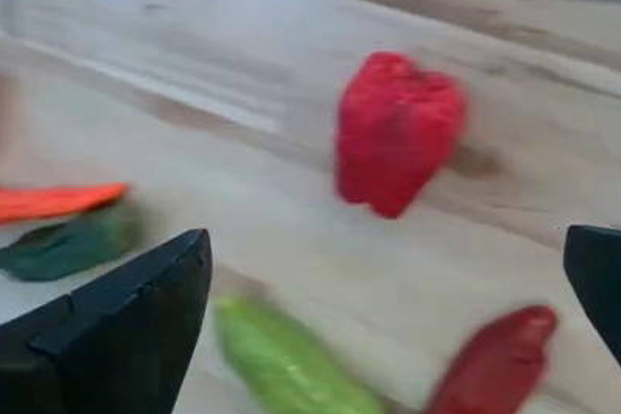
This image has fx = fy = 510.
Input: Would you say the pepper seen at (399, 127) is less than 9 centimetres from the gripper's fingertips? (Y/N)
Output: N
